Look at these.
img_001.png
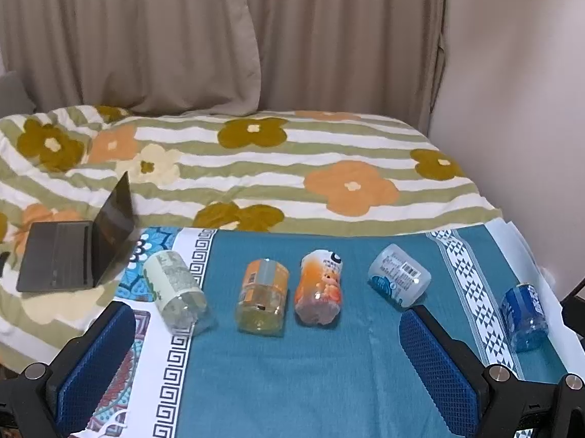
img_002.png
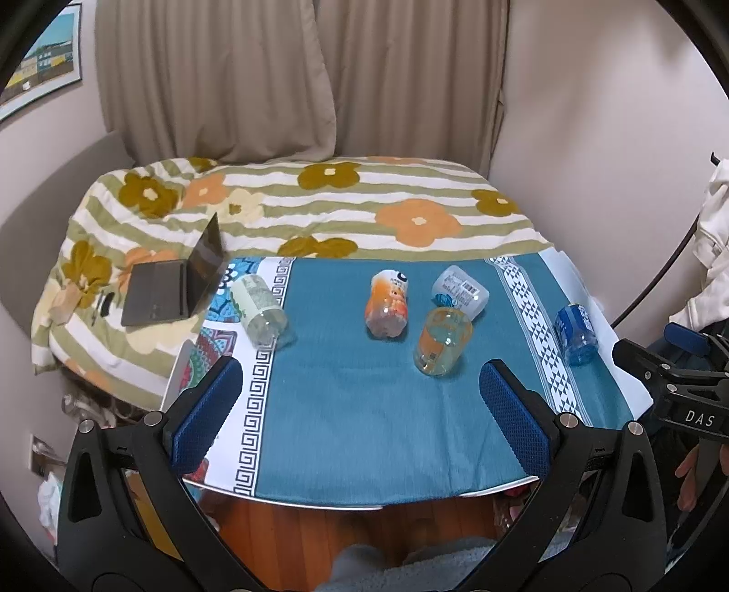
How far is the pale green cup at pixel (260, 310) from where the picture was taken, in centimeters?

34.9 centimeters

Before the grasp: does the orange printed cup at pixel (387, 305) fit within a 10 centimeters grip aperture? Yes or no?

yes

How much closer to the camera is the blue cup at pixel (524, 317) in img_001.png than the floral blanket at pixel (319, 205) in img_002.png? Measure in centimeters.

67.3 centimeters

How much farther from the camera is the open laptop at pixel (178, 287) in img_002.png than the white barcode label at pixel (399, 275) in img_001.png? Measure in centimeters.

31.9 centimeters

